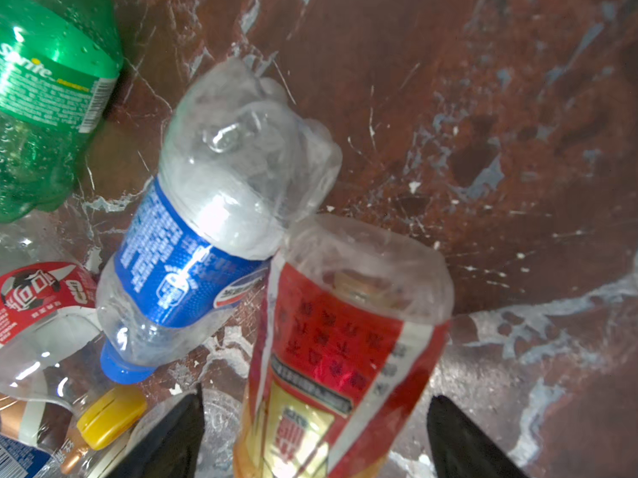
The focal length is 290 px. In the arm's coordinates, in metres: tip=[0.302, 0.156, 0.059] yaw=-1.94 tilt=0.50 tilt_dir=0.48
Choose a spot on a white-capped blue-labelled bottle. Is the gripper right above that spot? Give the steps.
White-capped blue-labelled bottle: pixel (249, 161)
Spot straight below the gripper: (308, 408)
Offset right in the image ≈ -0.016 m
Offset up in the image ≈ 0.073 m
Image right, in the arm's axes = (cos(yaw), sin(yaw)) = (cos(-1.94), sin(-1.94)) = (-0.361, -0.933)
Image up, in the arm's axes = (-sin(yaw), cos(yaw)) = (0.933, -0.361)
Move = offset right × image right + offset up × image up = -0.016 × (-0.361, -0.933) + 0.073 × (0.933, -0.361) = (0.074, -0.011) m
New position = tip + move = (0.302, 0.156) + (0.074, -0.011) = (0.376, 0.145) m
Distance to move = √(0.074² + (-0.011)²) = 0.075 m
Lined up (within 0.02 m)? 0.075 ≥ 0.02, so no
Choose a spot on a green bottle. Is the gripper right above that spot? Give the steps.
Green bottle: pixel (25, 58)
Spot straight below the gripper: (308, 408)
Offset right in the image ≈ -0.124 m
Offset up in the image ≈ 0.117 m
Image right, in the arm's axes = (cos(yaw), sin(yaw)) = (cos(-1.94), sin(-1.94)) = (-0.361, -0.933)
Image up, in the arm's axes = (-sin(yaw), cos(yaw)) = (0.933, -0.361)
Move = offset right × image right + offset up × image up = -0.124 × (-0.361, -0.933) + 0.117 × (0.933, -0.361) = (0.154, 0.073) m
New position = tip + move = (0.302, 0.156) + (0.154, 0.073) = (0.456, 0.229) m
Distance to move = √(0.154² + 0.073²) = 0.170 m
Lined up (within 0.02 m)? 0.170 ≥ 0.02, so no
